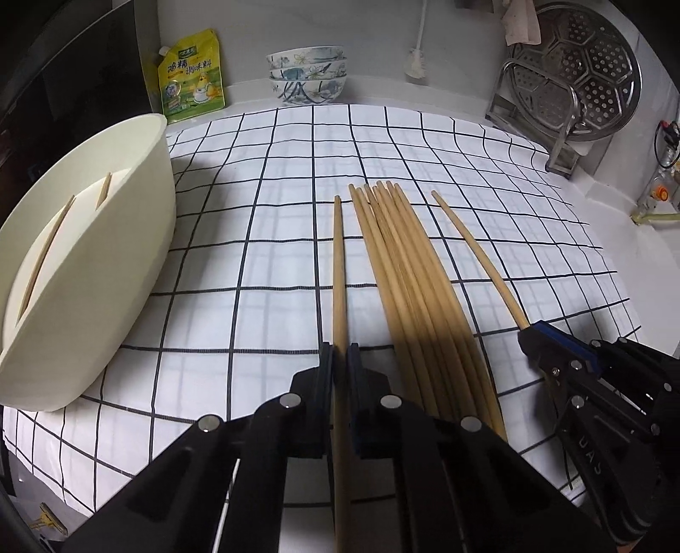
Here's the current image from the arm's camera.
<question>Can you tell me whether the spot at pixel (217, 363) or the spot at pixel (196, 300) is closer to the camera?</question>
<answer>The spot at pixel (217, 363)</answer>
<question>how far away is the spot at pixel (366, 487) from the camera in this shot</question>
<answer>9.2 cm</answer>
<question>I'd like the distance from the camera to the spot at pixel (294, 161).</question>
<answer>23.2 cm</answer>
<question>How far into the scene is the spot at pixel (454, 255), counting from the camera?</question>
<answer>17.3 cm</answer>
